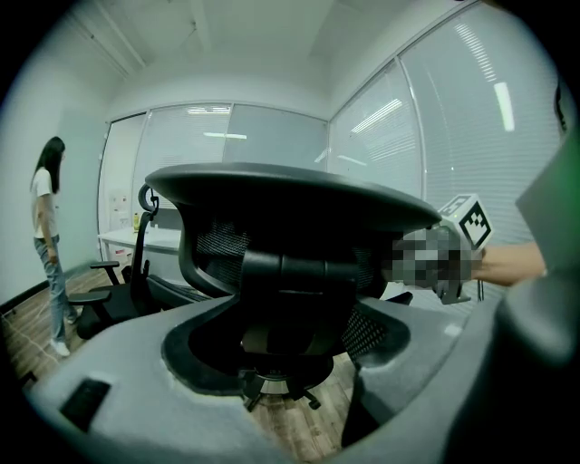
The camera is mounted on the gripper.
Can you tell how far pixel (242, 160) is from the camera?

It's roughly 1.44 meters from the lens.

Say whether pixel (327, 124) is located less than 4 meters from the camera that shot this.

Yes.

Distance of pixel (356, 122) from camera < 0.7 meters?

No.

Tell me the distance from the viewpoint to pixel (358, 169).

Approximately 1.08 meters.

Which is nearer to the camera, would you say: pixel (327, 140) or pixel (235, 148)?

Pixel (235, 148) is nearer the lens.

